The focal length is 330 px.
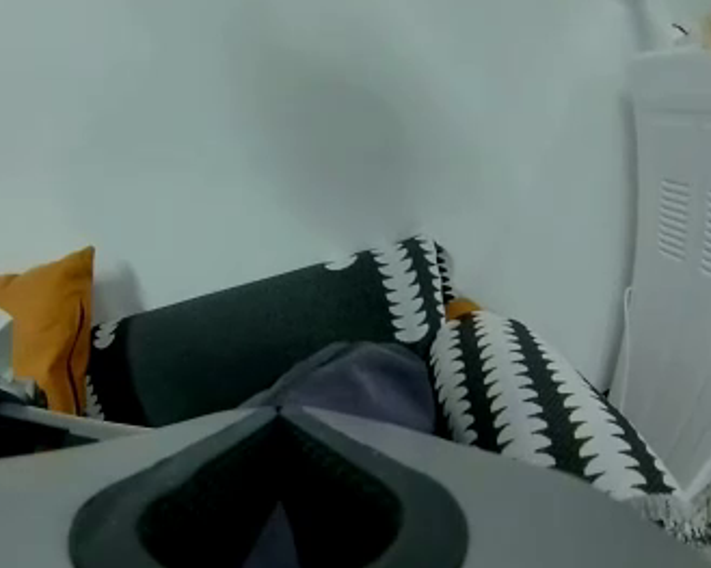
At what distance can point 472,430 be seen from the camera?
0.330 meters

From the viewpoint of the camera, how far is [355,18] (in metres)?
0.350

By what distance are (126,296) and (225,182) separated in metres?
0.264

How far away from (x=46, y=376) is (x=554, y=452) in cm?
54.8

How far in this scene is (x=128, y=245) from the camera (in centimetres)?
42.2

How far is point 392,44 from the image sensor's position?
37.2 cm

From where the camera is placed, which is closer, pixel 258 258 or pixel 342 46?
pixel 342 46

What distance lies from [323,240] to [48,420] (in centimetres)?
40.6

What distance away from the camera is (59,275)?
32.9 cm

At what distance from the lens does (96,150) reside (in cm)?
35.3

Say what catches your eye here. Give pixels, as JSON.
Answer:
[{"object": "backpack", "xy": [353, 385]}]

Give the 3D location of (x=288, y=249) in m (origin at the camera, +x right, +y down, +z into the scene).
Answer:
(-0.097, -0.050, 0.467)

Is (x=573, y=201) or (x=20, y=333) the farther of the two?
(x=573, y=201)

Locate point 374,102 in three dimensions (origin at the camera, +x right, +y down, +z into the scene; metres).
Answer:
(0.034, -0.239, 0.401)

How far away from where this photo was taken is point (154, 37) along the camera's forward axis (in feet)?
1.011

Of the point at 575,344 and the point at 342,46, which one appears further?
the point at 575,344

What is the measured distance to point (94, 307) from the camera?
0.450 m

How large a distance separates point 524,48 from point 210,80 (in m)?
0.450
